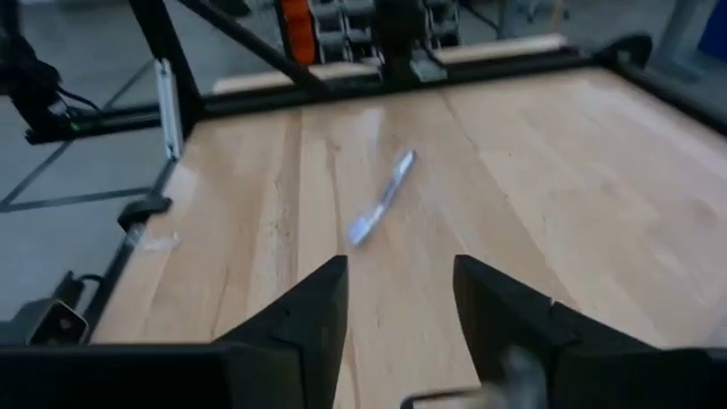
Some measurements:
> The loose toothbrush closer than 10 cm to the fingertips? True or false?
false
